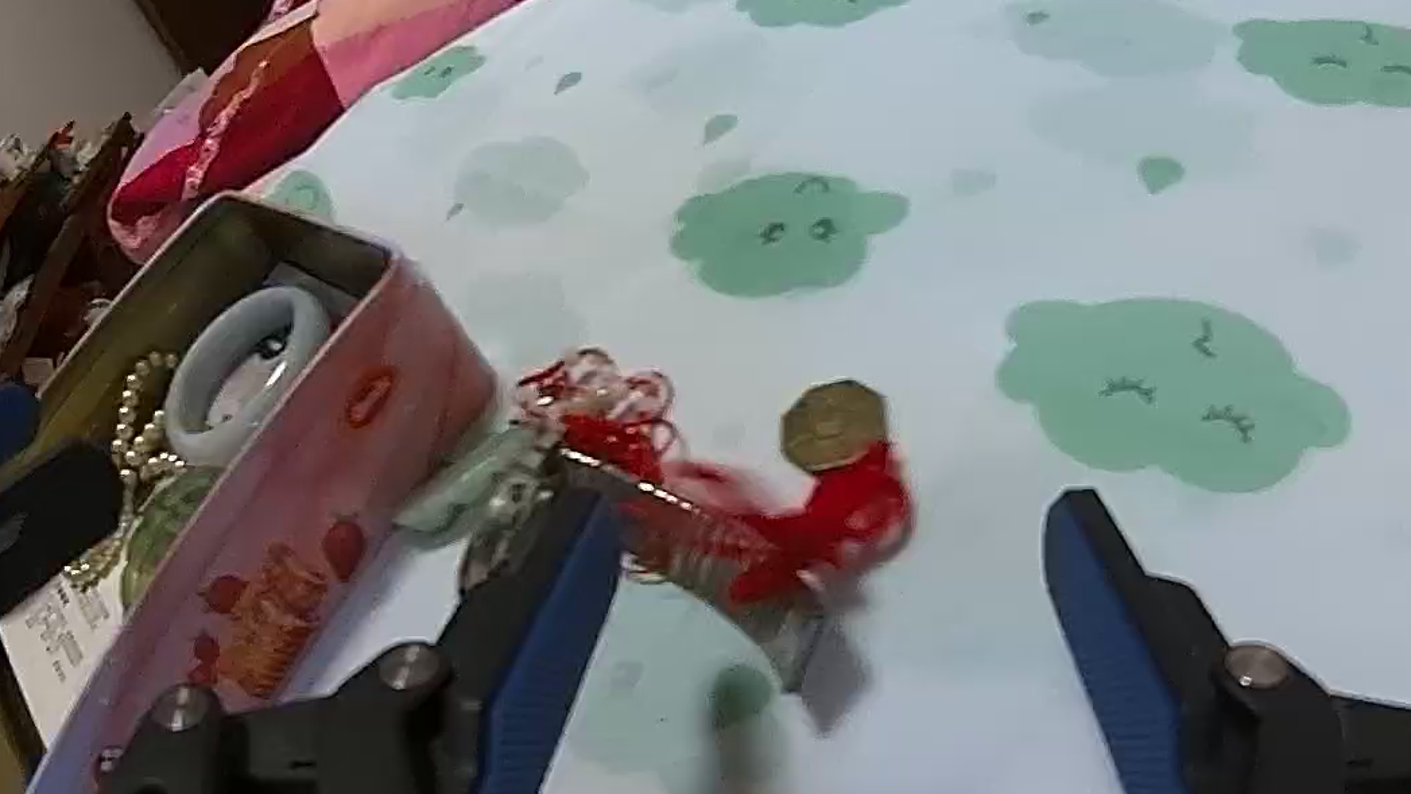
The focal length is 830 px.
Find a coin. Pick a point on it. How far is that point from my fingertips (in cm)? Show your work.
Where the fingertips would meet: pixel (827, 520), depth ≈ 12.9 cm
Coin: pixel (833, 422), depth ≈ 17.1 cm
Ahead = object depth − fingertip depth = 17.1 − 12.9 = 4.2 cm
Right of the fingertips ≈ 0.2 cm
Down from the fingertips ≈ -1.0 cm
Distance = √(ahead² + right² + down²) = √(4.2² + 0.2² + (-1.0)²) = 4.3 cm
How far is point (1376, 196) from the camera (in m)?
0.161
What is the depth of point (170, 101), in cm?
223.1
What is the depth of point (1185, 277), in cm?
16.6
